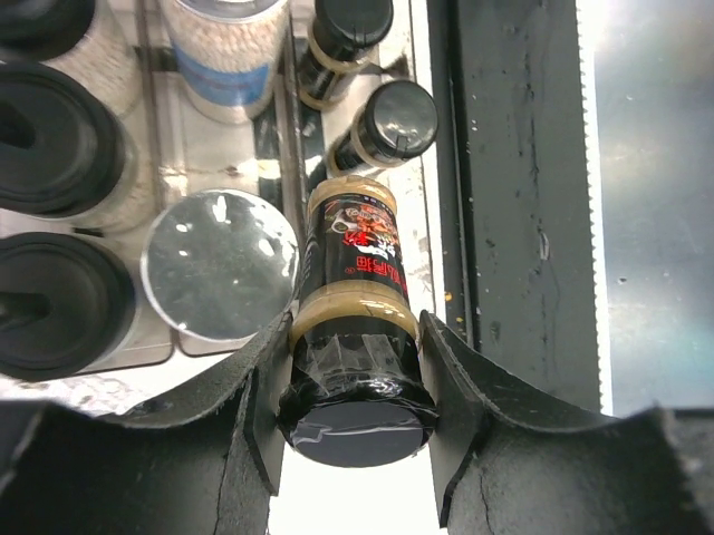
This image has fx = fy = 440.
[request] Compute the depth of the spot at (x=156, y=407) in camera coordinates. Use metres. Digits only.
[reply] 0.074
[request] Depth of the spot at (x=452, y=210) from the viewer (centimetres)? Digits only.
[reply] 35.2
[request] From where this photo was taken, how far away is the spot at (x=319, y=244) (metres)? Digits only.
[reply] 0.157
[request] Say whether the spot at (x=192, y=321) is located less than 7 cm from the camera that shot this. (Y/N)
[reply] N
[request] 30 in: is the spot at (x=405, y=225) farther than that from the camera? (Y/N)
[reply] N
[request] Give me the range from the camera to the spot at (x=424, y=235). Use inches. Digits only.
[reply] 13.5
